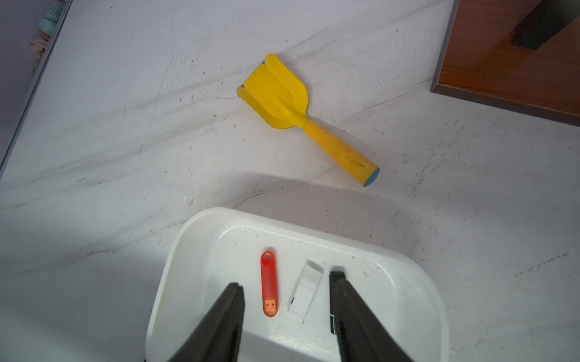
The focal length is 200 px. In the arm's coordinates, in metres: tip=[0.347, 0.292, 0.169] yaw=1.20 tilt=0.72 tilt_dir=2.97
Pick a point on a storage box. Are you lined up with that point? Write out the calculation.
Storage box: pixel (194, 238)
Going straight down, the gripper lands at: (309, 256)
Gap right in the picture ≈ -0.123 m
Gap up in the picture ≈ 0.018 m
Picture right, in the arm's axes = (cos(yaw), sin(yaw)) = (cos(1.20), sin(1.20)) = (0.362, 0.932)
Picture up, in the arm's axes = (-sin(yaw), cos(yaw)) = (-0.932, 0.362)
Move = gap right × picture right + gap up × picture up = -0.123 × (0.362, 0.932) + 0.018 × (-0.932, 0.362) = (-0.061, -0.108) m
New position = tip + move = (0.347, 0.292) + (-0.061, -0.108) = (0.286, 0.184) m
Distance to move = √((-0.061)² + (-0.108)²) = 0.124 m
Lined up (within 0.02 m)? 0.124 ≥ 0.02, so no
